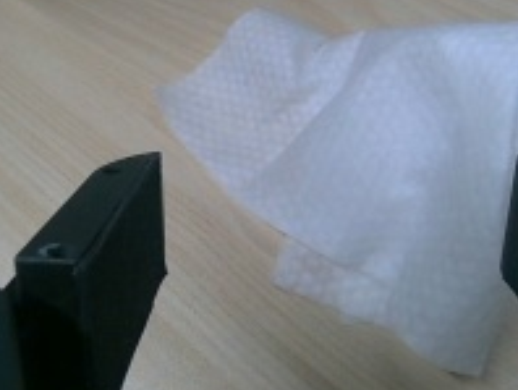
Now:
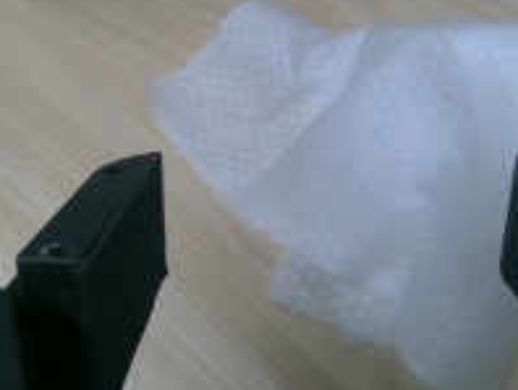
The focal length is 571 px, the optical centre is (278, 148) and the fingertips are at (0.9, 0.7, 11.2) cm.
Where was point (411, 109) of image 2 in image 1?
[402, 104]
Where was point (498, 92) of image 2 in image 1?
[479, 85]
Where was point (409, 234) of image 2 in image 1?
[402, 219]
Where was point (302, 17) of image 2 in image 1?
[302, 23]
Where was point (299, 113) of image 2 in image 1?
[300, 113]
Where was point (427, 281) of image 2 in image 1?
[418, 261]
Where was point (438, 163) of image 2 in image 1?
[427, 153]
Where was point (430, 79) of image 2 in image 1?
[419, 76]
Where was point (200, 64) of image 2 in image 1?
[208, 69]
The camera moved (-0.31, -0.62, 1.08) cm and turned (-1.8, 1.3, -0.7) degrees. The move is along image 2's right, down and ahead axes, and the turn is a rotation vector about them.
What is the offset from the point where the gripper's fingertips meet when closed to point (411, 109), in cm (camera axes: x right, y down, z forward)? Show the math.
Same point in image 1: (402, 104)
Lens distortion: small
With the camera's turn undone = (402, 104) rotated by (1.8, -1.3, 0.7) degrees = (389, 88)
Disparity in x = 389 - 411 = -22 px
Pixels from centre = 389 - 278 = 111 px
Depth = (focal length * move right - pixels from centre * move ahead) / disparity = (571 * (-0.31) - 111 * 1.08) / (-22) = (-177.01 - 119.88) / (-22) = -296.89 / (-22) = 13.5 cm
Right of the camera = (x - centre x) * depth / focal length = (411 - 278) * 13.5 / 571 = 3.1 cm
Down from the camera = (y - centre y) * depth / focal length = (109 - 148) * 13.5 / 571 = -0.9 cm
Offset = (right, down, depth) - fingertips = (3.1, -0.9, 13.5) - (0.9, 0.7, 11.2) = (2.2, -1.6, 2.3) cm
Would closing now pinch that exact spot? no
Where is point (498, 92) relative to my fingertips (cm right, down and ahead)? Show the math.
Same point in image 1: (479, 85)
Lens distortion: small
With the camera's turn undone = (479, 85) rotated by (1.8, -1.3, 0.7) degrees = (466, 70)
Disparity in x = 466 - 498 = -32 px
Pixels from centre = 466 - 278 = 188 px
Depth = (focal length * move right - pixels from centre * move ahead) / disparity = (571 * (-0.31) - 188 * 1.08) / (-32) = (-177.01 - 203.04) / (-32) = -380.05 / (-32) = 11.9 cm
Right of the camera = (x - centre x) * depth / focal length = (498 - 278) * 11.9 / 571 = 4.6 cm
Down from the camera = (y - centre y) * depth / focal length = (92 - 148) * 11.9 / 571 = -1.2 cm
Offset = (right, down, depth) - fingertips = (4.6, -1.2, 11.9) - (0.9, 0.7, 11.2) = (3.7, -1.9, 0.7) cm
Would closing now pinch that exact spot? maybe
